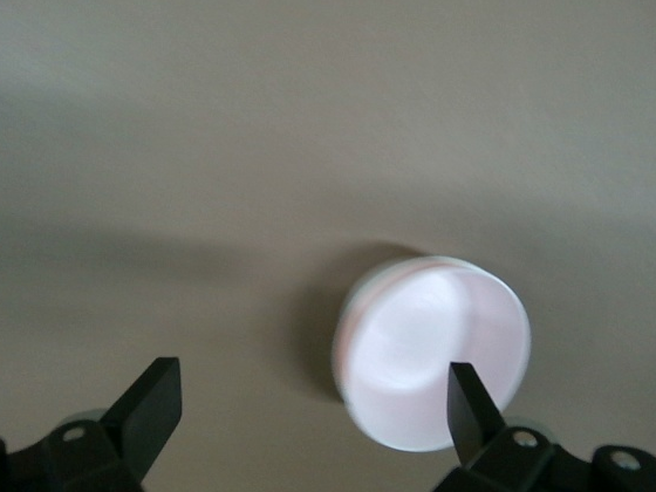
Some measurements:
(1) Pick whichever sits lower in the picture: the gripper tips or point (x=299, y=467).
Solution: point (x=299, y=467)
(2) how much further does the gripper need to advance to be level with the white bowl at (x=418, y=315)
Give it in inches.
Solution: 4.8
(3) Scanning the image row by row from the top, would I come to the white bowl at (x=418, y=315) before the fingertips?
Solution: yes
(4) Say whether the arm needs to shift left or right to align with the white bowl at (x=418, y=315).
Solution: right
